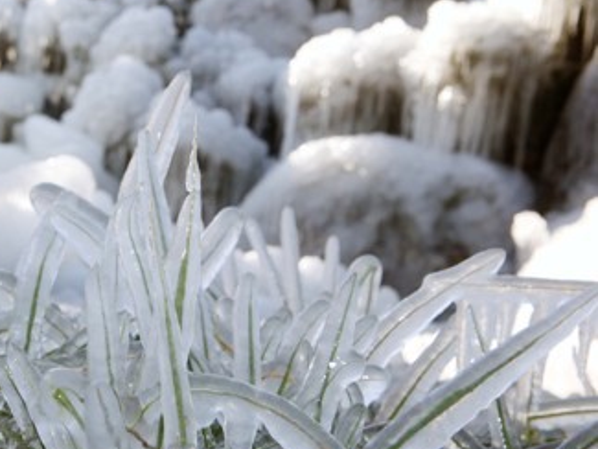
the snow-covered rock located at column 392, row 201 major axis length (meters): 0.49
